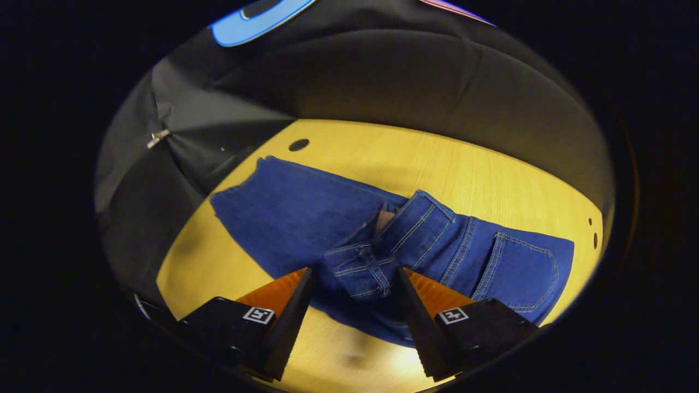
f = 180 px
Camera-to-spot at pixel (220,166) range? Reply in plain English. Looking through the camera, the spot at pixel (220,166) is about 42.3 cm away.
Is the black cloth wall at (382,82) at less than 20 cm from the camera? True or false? False.
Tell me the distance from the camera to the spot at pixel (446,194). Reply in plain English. The photo places the spot at pixel (446,194) at a depth of 24.3 cm.
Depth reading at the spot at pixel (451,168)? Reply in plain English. The spot at pixel (451,168) sits 26.4 cm from the camera.
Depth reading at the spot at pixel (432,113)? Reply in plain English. The camera sees the spot at pixel (432,113) at a depth of 26.8 cm.
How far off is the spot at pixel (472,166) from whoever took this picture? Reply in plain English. The estimated depth of the spot at pixel (472,166) from the camera is 25.8 cm.
